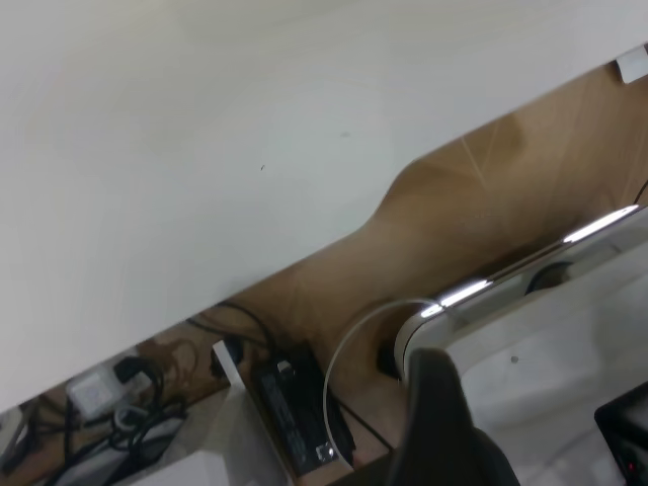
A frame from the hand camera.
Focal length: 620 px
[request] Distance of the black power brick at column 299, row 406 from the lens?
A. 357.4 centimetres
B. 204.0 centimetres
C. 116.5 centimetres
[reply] C. 116.5 centimetres
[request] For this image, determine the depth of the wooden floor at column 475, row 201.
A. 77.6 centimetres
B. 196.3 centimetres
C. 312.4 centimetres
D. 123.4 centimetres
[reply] D. 123.4 centimetres
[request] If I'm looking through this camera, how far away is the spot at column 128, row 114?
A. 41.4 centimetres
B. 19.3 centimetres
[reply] A. 41.4 centimetres
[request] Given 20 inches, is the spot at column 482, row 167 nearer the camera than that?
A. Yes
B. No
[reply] B. No
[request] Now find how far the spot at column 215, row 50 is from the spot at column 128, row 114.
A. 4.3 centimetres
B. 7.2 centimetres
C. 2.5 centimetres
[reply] B. 7.2 centimetres
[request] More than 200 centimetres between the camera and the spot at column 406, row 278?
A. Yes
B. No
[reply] B. No
